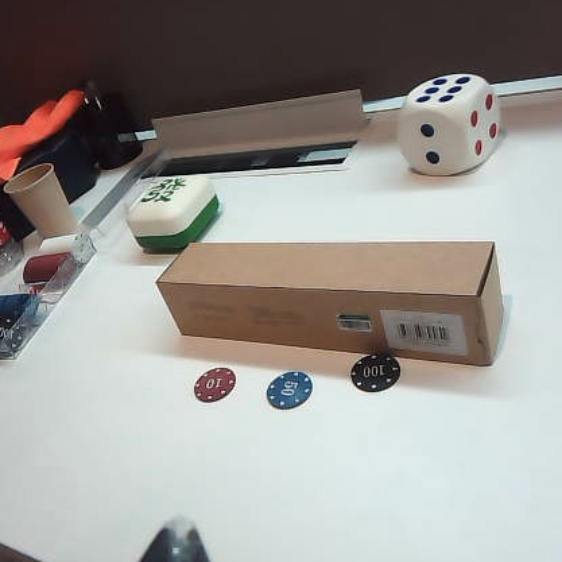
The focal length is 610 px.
distance gripper fingertips→the blue chip at (291, 390)? A rough figure will do.
=> Around 41 cm
can u tell if the rectangular box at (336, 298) is left or right of gripper
=> Right
In this image, is the red chip at (216, 384) less than 60 cm from the tips of the fingers?
=> Yep
In the left-right direction, how far is the white barcode label from the fingers? A rough figure will do.
=> 14 cm right
